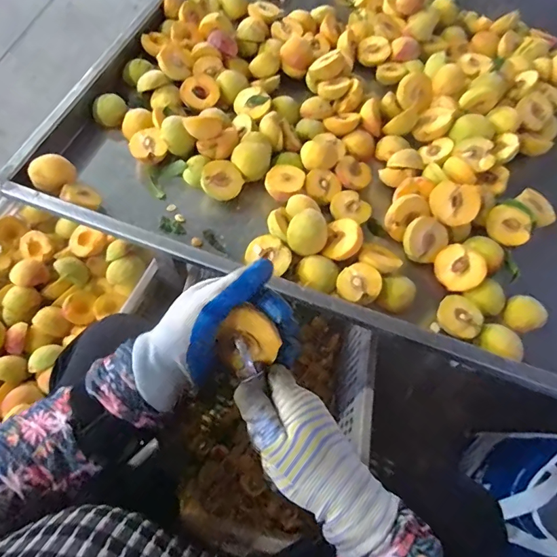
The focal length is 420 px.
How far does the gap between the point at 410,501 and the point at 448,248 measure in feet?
1.952

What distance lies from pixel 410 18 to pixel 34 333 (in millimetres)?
996

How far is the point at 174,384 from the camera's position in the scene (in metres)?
0.356

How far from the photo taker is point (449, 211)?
26.18 inches

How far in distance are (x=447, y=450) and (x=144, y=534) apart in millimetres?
811

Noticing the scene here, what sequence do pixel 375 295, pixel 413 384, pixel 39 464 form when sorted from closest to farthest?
pixel 39 464 < pixel 375 295 < pixel 413 384

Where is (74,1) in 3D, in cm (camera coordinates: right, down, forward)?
(-85.3, -115.8, 171.1)

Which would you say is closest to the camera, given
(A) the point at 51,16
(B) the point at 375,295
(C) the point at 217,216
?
(B) the point at 375,295

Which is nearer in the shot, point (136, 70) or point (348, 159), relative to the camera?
point (348, 159)

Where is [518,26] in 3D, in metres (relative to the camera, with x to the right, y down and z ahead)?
(0.518, -0.545, 0.941)

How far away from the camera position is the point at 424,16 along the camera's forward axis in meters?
0.912

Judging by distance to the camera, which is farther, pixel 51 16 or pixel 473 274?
pixel 51 16

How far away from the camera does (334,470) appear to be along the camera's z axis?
324 mm

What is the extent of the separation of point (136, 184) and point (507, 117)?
655 mm

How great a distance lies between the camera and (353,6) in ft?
3.298

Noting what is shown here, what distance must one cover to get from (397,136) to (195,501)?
29.60 inches

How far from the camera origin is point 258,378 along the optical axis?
14.51 inches

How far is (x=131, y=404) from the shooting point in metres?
0.348

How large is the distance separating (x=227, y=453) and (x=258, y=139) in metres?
0.559

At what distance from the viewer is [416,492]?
94.2cm

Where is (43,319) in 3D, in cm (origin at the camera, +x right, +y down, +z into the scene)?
(-43.2, 7.4, 75.6)

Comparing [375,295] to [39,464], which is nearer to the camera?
[39,464]

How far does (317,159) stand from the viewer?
2.272 ft
